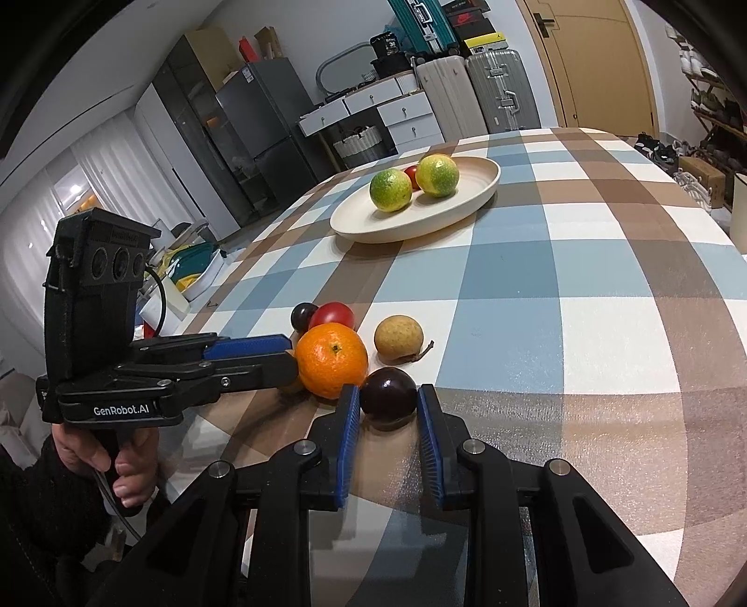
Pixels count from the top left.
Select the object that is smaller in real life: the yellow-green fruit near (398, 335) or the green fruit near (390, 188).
the yellow-green fruit

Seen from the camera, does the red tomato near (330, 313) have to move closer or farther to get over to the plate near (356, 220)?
farther

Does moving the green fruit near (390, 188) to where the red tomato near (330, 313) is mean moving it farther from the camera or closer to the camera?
closer

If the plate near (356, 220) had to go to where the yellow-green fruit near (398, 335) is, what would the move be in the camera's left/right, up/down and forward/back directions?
right 43 mm; down 132 mm; back 182 mm

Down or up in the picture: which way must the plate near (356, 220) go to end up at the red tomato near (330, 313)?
down

